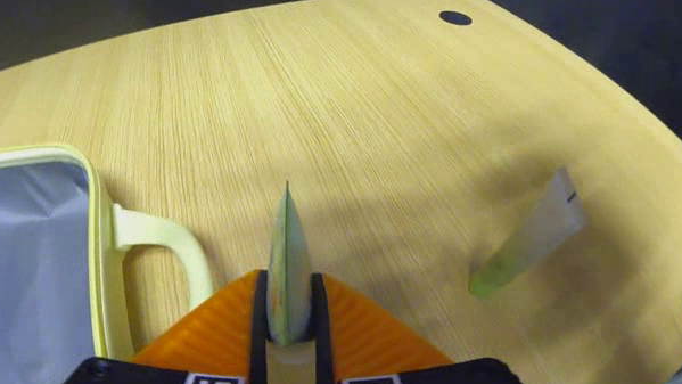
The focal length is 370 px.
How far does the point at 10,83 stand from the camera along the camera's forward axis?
37.4 cm

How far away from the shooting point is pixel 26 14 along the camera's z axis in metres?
0.333

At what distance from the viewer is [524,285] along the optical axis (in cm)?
25.4

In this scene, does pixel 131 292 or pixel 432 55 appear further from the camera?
pixel 432 55

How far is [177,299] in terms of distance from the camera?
0.755 feet

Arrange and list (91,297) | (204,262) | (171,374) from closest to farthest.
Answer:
1. (171,374)
2. (91,297)
3. (204,262)

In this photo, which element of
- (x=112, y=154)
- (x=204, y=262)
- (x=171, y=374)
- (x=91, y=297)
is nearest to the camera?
(x=171, y=374)

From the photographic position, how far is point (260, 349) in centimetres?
9.9

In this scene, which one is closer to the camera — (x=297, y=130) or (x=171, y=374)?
(x=171, y=374)

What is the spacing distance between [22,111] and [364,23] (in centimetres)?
52.7

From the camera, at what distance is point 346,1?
1.789 ft

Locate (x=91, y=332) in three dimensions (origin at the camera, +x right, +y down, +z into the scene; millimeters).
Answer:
(-167, 126, 199)

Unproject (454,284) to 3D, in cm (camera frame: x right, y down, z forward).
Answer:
(8.5, 8.0, 25.5)

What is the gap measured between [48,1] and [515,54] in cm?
71.6

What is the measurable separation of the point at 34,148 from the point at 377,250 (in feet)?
0.963

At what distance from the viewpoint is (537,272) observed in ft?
0.854

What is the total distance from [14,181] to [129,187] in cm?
11.4

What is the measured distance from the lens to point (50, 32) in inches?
15.13

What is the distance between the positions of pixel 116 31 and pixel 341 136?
1.402ft

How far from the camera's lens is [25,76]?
15.15 inches

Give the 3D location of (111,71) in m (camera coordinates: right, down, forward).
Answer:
(-0.313, -0.176, 0.399)

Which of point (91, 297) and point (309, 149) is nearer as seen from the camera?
point (91, 297)

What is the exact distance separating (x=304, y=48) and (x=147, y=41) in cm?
24.8
